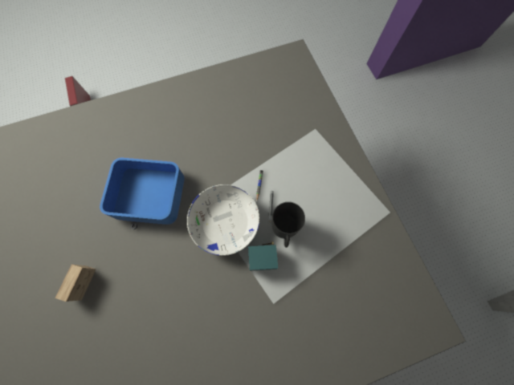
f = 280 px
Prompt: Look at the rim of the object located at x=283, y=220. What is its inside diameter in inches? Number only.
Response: 3.4

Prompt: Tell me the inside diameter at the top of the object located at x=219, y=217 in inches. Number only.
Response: 8.1

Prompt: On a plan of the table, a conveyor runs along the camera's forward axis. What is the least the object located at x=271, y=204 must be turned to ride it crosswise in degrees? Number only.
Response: 86

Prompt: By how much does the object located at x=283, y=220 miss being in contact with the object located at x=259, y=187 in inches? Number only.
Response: 3.0

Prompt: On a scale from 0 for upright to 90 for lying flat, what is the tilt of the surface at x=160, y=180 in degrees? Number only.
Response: 90

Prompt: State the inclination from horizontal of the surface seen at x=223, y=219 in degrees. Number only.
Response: 0

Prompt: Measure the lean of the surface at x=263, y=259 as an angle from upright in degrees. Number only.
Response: 90

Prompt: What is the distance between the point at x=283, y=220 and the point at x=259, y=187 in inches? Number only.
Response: 5.2

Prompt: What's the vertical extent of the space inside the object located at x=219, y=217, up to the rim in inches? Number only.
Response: 2.1

